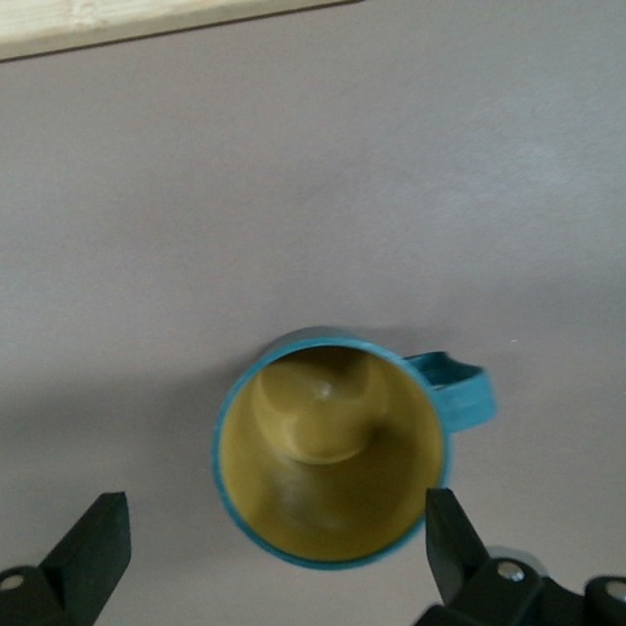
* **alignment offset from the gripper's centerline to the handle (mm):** right: 67 / up: 29
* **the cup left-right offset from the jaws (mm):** right: 24
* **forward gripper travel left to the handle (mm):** 25
